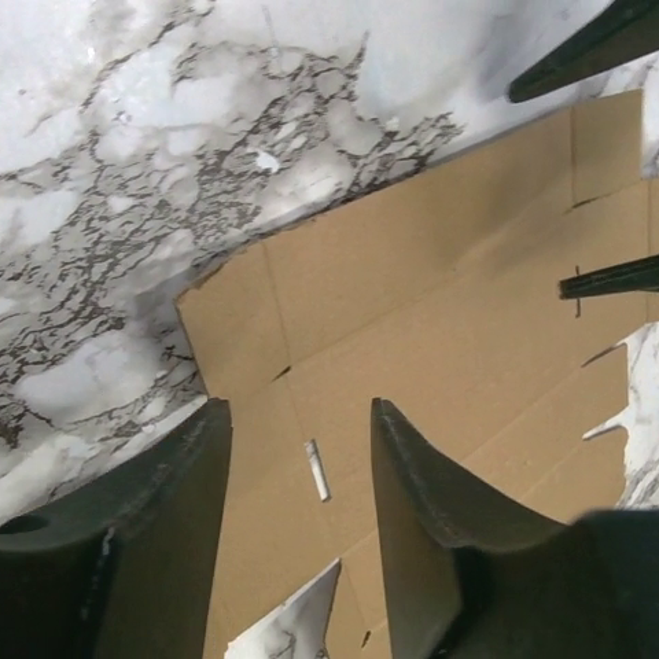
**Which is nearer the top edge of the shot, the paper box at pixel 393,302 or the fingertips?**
the paper box at pixel 393,302

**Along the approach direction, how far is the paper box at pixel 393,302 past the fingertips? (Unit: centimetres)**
7.9 cm

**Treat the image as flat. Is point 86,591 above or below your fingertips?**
below

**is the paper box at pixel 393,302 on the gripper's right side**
yes

